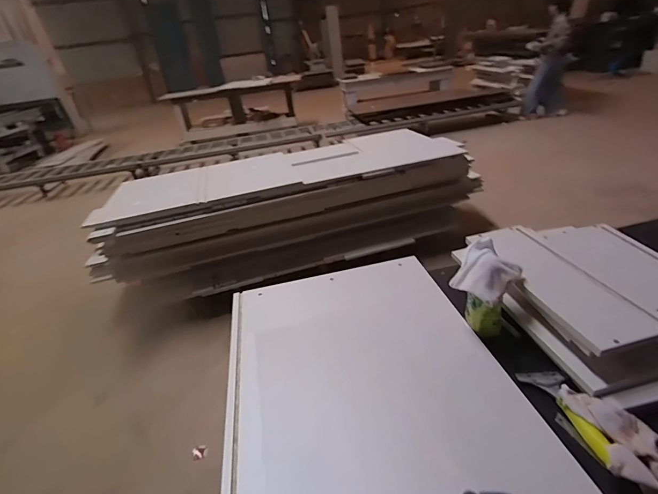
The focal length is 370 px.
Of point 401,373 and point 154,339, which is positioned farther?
point 154,339

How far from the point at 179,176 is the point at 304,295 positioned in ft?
6.226

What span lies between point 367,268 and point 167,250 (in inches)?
60.68

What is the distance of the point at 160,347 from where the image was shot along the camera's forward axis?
2232 millimetres

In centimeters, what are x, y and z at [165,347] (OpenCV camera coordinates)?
(-99.1, 61.1, 222.8)

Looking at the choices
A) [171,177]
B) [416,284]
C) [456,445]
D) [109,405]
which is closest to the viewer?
[456,445]

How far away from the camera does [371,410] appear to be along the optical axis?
74.4 cm

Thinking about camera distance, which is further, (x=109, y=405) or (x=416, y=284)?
(x=109, y=405)

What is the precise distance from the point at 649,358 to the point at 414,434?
48.7 cm

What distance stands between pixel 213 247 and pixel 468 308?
1.831 meters

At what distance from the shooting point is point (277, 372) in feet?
2.732

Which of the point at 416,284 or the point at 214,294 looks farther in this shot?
the point at 214,294

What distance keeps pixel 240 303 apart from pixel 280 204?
4.581 ft

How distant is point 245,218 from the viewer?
2.365m

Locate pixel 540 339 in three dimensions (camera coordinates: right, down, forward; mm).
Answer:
(459, 202, 795)

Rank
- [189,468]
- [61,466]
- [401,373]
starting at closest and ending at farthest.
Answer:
1. [401,373]
2. [189,468]
3. [61,466]

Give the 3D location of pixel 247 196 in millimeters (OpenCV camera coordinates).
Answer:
(-483, -301, 2174)

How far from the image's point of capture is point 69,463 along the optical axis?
1.764m

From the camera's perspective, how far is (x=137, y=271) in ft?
7.447

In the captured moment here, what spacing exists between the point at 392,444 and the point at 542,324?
428 mm

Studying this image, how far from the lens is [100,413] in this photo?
2.093m

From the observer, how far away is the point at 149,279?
2297 millimetres

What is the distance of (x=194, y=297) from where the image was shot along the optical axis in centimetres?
222.4
